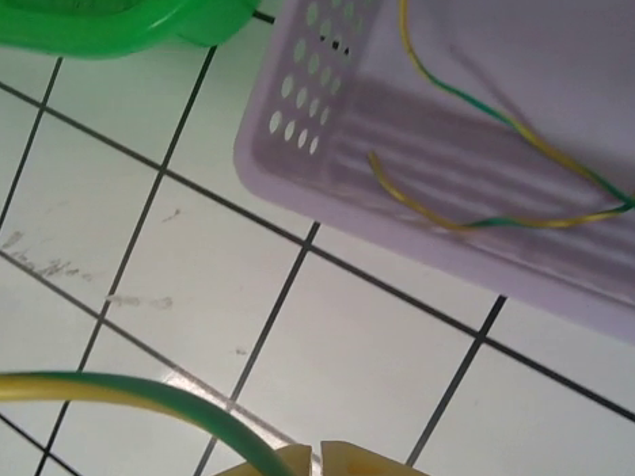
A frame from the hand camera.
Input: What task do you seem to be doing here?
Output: Probably moving wires into or out of a basket
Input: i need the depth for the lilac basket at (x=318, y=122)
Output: The camera sees the lilac basket at (x=318, y=122) at a depth of 257 millimeters.
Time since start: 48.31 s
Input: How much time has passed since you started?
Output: 48.31 s
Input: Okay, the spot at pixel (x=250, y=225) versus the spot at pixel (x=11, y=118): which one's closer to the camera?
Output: Between the spot at pixel (x=250, y=225) and the spot at pixel (x=11, y=118), the one closer to the camera is the spot at pixel (x=250, y=225).
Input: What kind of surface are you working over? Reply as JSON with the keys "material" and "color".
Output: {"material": "tile", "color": "white"}
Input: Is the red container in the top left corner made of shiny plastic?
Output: The container in the top left corner is green, not red, though it does look like shiny plastic.
